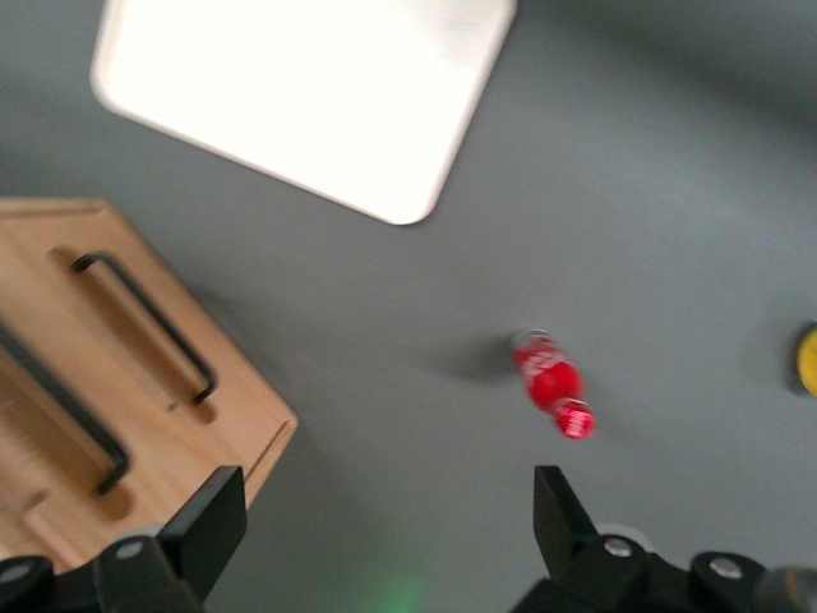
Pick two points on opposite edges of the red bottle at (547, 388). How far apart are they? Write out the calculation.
Physical size ≈ 4.9 cm
Edges: (530, 397), (578, 373)
Size in the image = sqrt((578 - 530)^2 + (397 - 373)^2) = 54 px
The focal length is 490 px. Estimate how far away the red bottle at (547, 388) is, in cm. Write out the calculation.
Depth = focal length * physical size / size in the image = 490 * 4.9 / 54 = 44.5 cm
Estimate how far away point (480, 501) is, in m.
0.626
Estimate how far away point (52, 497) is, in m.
0.294
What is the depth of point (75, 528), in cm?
29.5
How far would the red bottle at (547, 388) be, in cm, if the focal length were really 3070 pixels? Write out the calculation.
Depth = focal length * physical size / size in the image = 3070 * 4.9 / 54 = 278.6 cm
